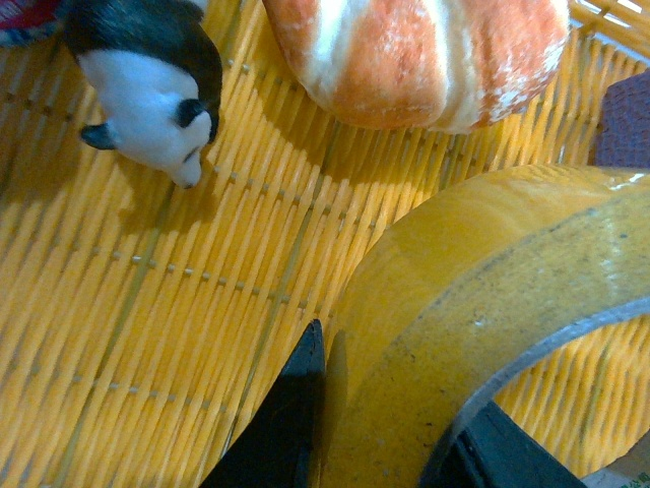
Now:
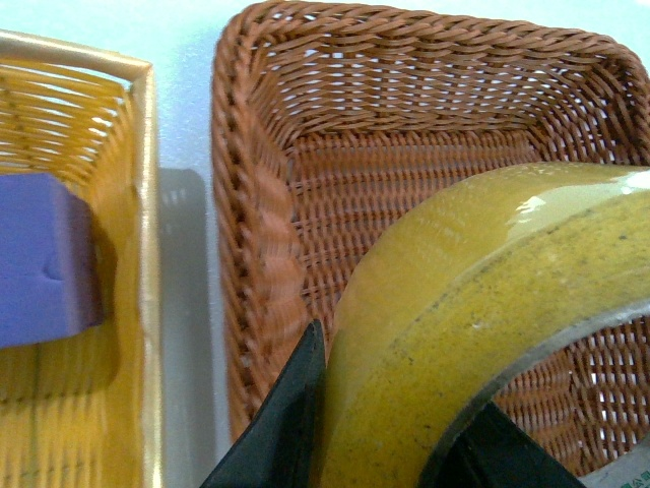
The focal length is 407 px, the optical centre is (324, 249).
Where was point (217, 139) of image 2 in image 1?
out of view
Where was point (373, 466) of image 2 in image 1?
moved
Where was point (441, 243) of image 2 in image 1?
moved
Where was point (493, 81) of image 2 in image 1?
out of view
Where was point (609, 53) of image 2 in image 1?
out of view
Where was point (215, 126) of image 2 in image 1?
out of view
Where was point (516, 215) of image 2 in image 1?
moved
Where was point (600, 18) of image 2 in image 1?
out of view
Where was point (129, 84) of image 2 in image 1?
out of view
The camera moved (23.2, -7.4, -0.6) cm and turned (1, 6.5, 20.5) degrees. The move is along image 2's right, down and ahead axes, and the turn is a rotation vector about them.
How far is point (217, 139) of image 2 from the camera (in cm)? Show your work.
Same point in image 1: out of view, so can't triangulate
Depth by eye ≈ 15.8 cm
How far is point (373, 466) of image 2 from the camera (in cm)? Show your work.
Same point in image 1: it moved, so can't triangulate
Depth by eye ≈ 6.1 cm
